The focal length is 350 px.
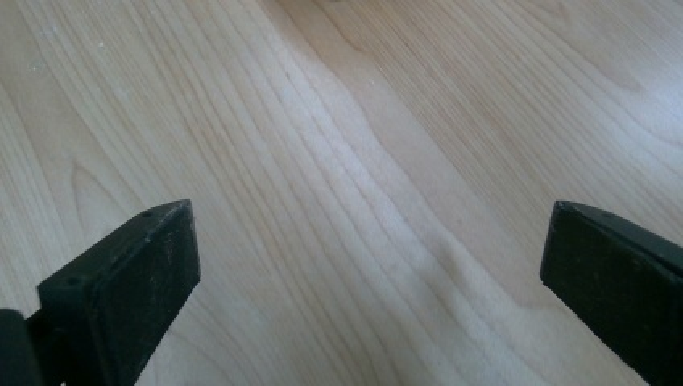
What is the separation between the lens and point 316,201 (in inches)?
5.52

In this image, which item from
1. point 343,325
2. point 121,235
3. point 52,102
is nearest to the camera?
point 121,235

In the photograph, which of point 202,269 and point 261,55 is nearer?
point 202,269

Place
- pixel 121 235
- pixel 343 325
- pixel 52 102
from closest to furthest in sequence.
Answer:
pixel 121 235 < pixel 343 325 < pixel 52 102

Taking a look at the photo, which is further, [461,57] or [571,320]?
[461,57]

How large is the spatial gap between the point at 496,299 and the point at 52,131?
192 millimetres

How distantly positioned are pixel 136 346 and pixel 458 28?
0.17 m

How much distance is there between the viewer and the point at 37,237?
13.4 cm

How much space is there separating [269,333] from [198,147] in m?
0.08

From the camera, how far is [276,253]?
5.30 inches

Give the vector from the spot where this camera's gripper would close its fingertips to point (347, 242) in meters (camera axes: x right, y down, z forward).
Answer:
(-0.006, 0.013, 0.024)

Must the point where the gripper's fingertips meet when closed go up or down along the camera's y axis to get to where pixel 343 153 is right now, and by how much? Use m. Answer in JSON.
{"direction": "up", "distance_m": 0.023}

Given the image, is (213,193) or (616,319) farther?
(213,193)

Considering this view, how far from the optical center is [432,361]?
0.414ft

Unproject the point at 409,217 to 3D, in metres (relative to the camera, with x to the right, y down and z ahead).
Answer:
(0.027, 0.010, 0.139)

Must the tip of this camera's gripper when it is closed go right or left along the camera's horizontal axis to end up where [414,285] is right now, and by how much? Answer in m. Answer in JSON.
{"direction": "right", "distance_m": 0.019}

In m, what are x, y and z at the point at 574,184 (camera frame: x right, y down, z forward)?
(0.097, -0.004, 0.144)

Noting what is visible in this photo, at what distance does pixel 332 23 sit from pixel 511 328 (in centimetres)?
14.9

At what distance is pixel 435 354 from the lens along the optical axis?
12.7cm

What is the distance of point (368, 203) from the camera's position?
0.461 ft

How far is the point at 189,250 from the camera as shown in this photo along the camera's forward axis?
8.7cm

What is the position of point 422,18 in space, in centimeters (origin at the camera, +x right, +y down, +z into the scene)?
(3.9, -8.2, 16.4)

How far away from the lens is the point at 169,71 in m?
0.15

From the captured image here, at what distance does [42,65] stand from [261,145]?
0.10 m

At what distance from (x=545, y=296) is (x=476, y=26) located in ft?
0.40

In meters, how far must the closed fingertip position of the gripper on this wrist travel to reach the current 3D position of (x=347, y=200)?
0.03

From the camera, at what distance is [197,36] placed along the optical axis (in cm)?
15.9
